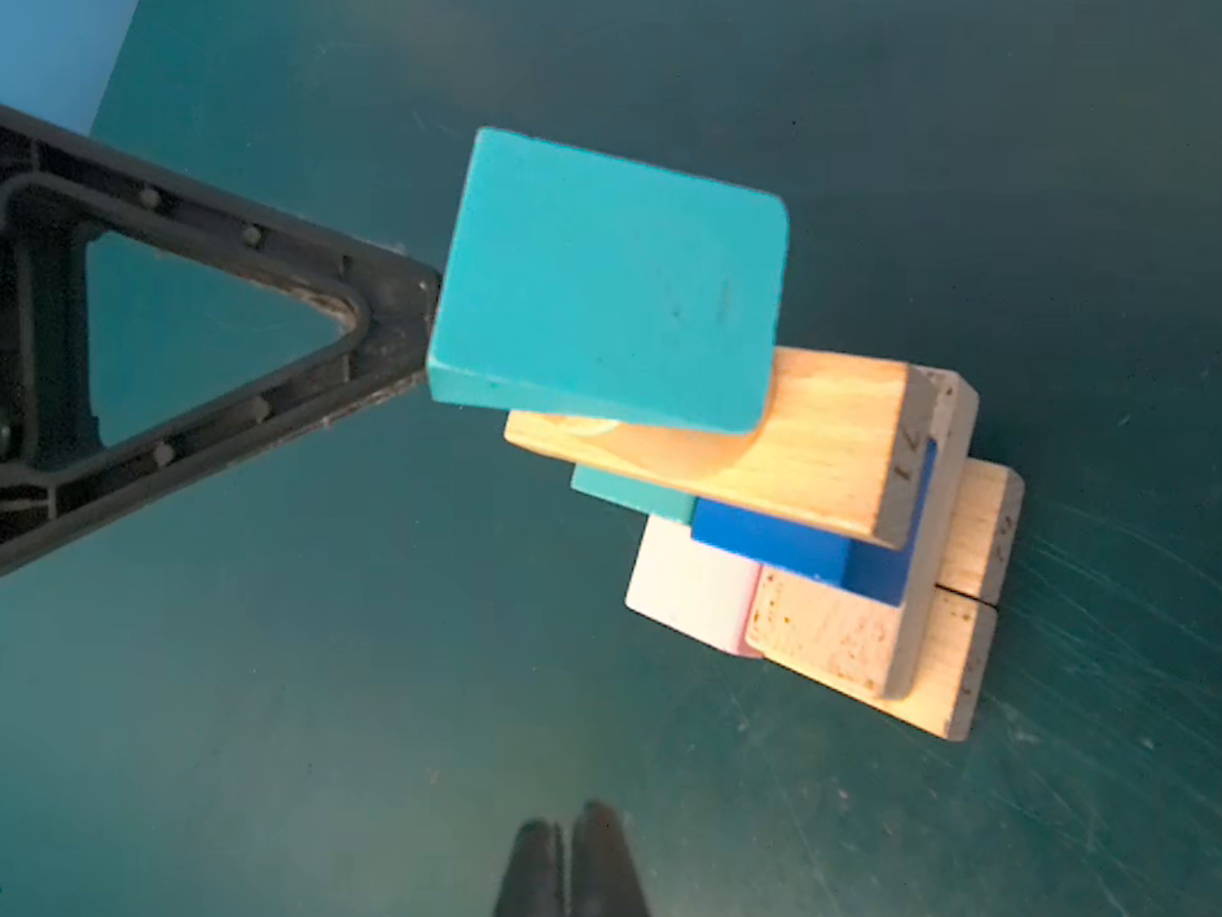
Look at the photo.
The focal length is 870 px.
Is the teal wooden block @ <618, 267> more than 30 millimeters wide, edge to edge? Yes
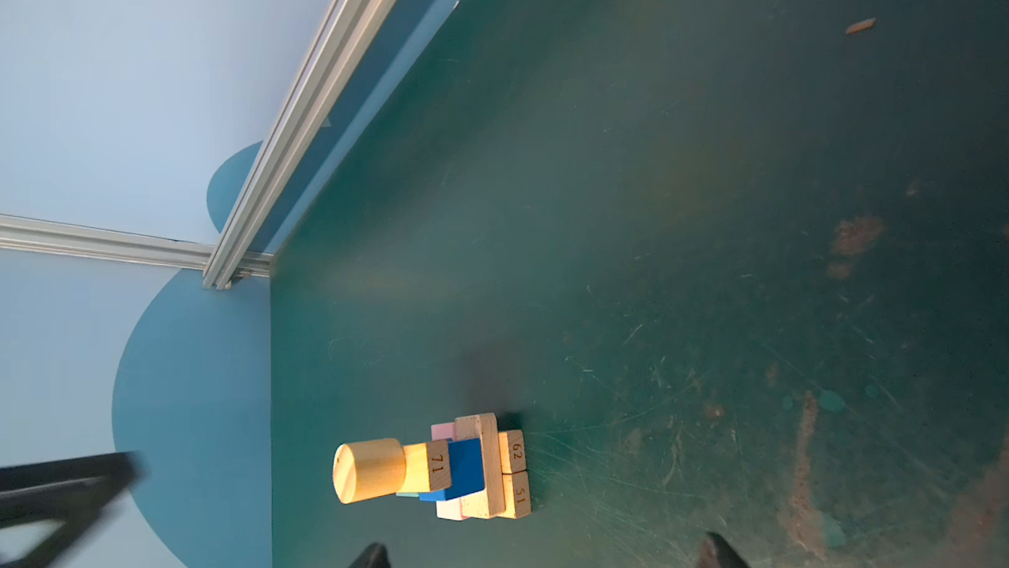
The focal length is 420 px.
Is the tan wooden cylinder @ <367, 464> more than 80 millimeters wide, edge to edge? No
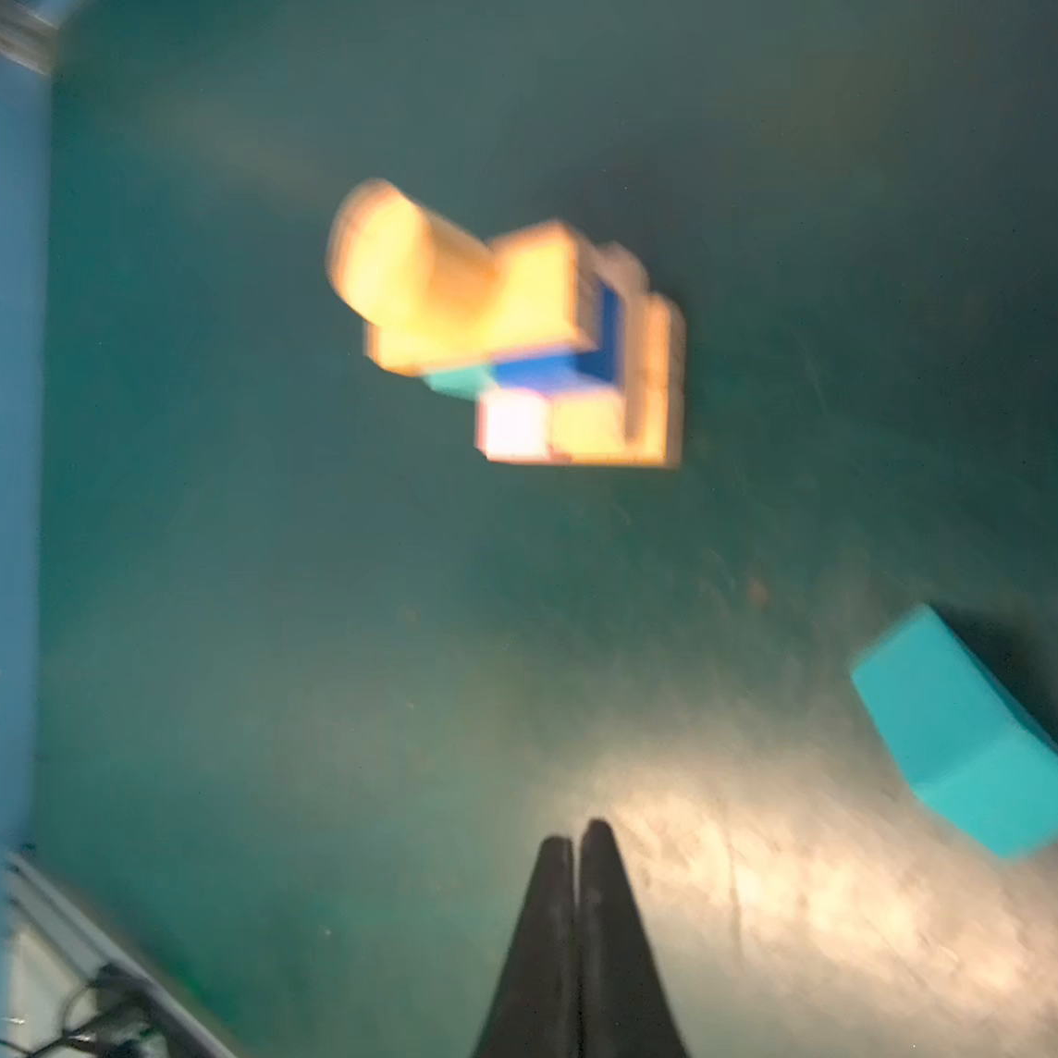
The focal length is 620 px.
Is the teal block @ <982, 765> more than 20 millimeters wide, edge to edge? Yes
